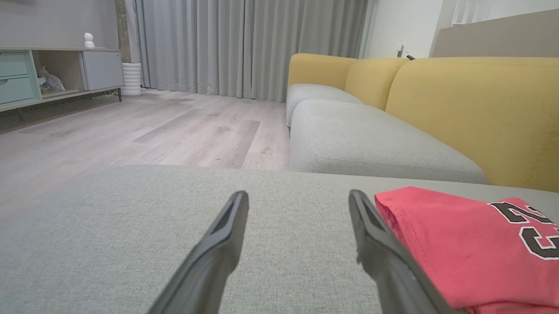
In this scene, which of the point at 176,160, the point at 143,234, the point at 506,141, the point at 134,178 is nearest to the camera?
the point at 143,234

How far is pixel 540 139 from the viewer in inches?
23.72

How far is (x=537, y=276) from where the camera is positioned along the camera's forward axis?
8.37 inches

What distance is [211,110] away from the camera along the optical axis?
2753mm

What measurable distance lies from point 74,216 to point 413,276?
37.4cm

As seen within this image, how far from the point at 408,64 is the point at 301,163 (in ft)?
3.818

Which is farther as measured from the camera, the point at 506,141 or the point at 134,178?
the point at 506,141

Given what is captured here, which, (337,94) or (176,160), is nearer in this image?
(176,160)

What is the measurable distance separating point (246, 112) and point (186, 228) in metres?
2.617

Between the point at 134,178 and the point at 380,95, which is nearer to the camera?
the point at 134,178

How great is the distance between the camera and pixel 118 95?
276.3cm

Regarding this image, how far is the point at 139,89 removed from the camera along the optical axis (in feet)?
10.166

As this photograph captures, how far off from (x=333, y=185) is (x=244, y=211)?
0.339 metres

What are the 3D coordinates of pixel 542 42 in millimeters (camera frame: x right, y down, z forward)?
(1055, -470, 927)

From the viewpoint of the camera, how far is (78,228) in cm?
28.2

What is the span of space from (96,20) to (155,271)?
3.384 meters

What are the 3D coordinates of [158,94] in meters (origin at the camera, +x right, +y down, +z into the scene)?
(-1.521, -0.785, 3.333)

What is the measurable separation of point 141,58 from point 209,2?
1.197 m

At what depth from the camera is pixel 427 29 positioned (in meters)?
1.788

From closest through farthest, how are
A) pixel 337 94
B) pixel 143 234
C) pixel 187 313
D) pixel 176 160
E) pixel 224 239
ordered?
1. pixel 187 313
2. pixel 224 239
3. pixel 143 234
4. pixel 176 160
5. pixel 337 94

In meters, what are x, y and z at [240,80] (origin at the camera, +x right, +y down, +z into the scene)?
(-0.543, -1.089, 3.714)

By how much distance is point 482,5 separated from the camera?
5.280ft

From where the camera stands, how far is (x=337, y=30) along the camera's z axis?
11.429ft
